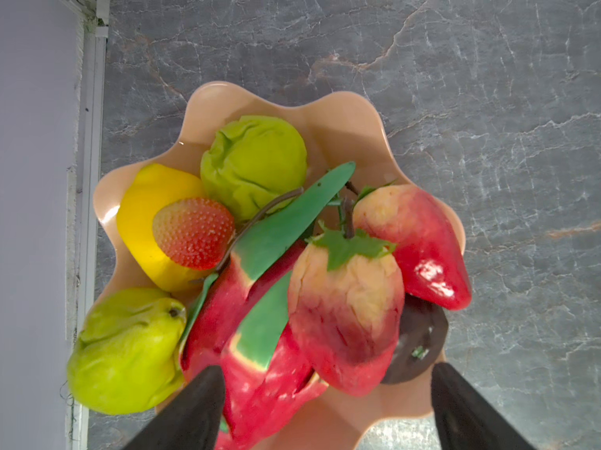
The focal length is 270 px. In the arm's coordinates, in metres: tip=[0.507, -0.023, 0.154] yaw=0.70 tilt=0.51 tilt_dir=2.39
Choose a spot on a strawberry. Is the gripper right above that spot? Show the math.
Strawberry: pixel (193, 225)
Where the gripper would land: (322, 362)
Offset right in the picture: about -0.064 m
Offset up in the picture: about 0.056 m
Picture right, in the arm's axes = (cos(yaw), sin(yaw)) = (cos(0.70), sin(0.70)) = (0.765, 0.644)
Picture up, in the arm's axes = (-sin(yaw), cos(yaw)) = (-0.644, 0.765)
Move = offset right * picture right + offset up * picture up = -0.064 * (0.765, 0.644) + 0.056 * (-0.644, 0.765) = (-0.085, 0.002) m
Goal = tip + move = (0.507, -0.023) + (-0.085, 0.002) = (0.422, -0.021) m
Distance to move = sqrt((-0.085)^2 + 0.002^2) = 0.085 m
Lined up (within 0.02 m)? 0.085 >= 0.02, so no
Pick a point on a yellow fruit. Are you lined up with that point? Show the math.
Yellow fruit: pixel (162, 184)
Where the gripper would land: (322, 362)
Offset right in the picture: about -0.098 m
Offset up in the picture: about 0.080 m
Picture right, in the arm's axes = (cos(yaw), sin(yaw)) = (cos(0.70), sin(0.70)) = (0.765, 0.644)
Picture up, in the arm's axes = (-sin(yaw), cos(yaw)) = (-0.644, 0.765)
Move = offset right * picture right + offset up * picture up = -0.098 * (0.765, 0.644) + 0.080 * (-0.644, 0.765) = (-0.126, -0.002) m
Goal = tip + move = (0.507, -0.023) + (-0.126, -0.002) = (0.381, -0.025) m
Distance to move = sqrt((-0.126)^2 + (-0.002)^2) = 0.126 m
Lined up (within 0.02 m)? 0.126 >= 0.02, so no
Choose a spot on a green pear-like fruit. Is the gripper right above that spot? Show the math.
Green pear-like fruit: pixel (122, 369)
Where the gripper would land: (322, 362)
Offset right in the picture: about -0.107 m
Offset up in the picture: about -0.016 m
Picture right, in the arm's axes = (cos(yaw), sin(yaw)) = (cos(0.70), sin(0.70)) = (0.765, 0.644)
Picture up, in the arm's axes = (-sin(yaw), cos(yaw)) = (-0.644, 0.765)
Move = offset right * picture right + offset up * picture up = -0.107 * (0.765, 0.644) + (-0.016) * (-0.644, 0.765) = (-0.072, -0.081) m
Goal = tip + move = (0.507, -0.023) + (-0.072, -0.081) = (0.435, -0.104) m
Distance to move = sqrt((-0.072)^2 + (-0.081)^2) = 0.108 m
Lined up (within 0.02 m)? 0.108 >= 0.02, so no
